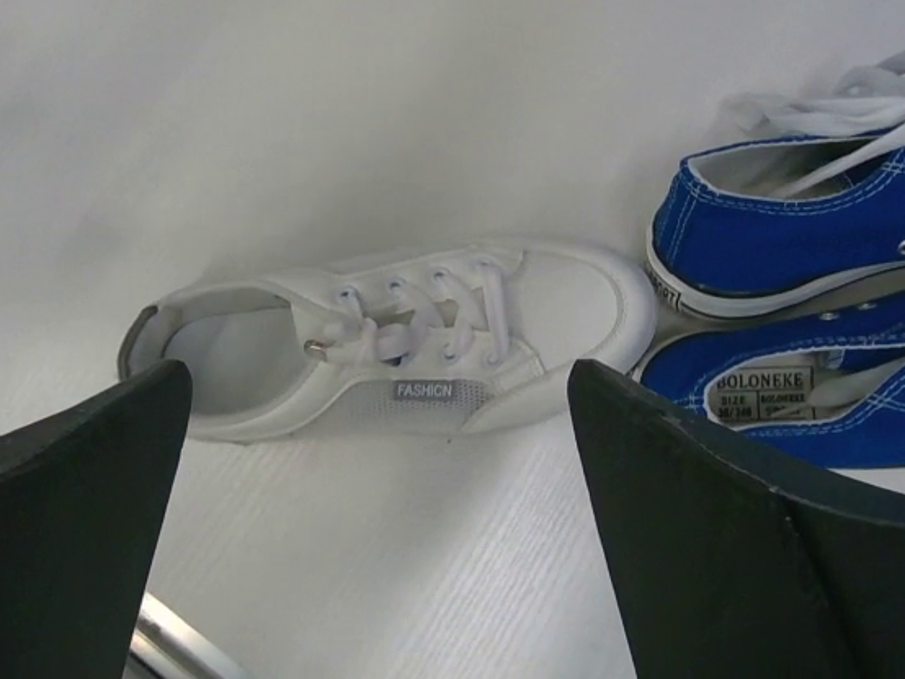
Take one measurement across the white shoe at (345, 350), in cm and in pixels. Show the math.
Physical size ≈ 22.7 cm
Opposite edges: (120, 375), (655, 318)
Size in pixels = √((655 - 120)² + (375 - 318)²) = 538 px
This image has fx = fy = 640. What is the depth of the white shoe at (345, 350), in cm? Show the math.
Distance from the camera = focal length · physical size / size in pixels = 640 · 22.7 / 538 = 27.0 cm
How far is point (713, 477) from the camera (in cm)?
8.6
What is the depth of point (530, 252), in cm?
28.2
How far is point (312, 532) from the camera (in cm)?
31.3
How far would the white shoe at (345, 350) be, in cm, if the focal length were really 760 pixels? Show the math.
Distance from the camera = focal length · physical size / size in pixels = 760 · 22.7 / 538 = 32.1 cm
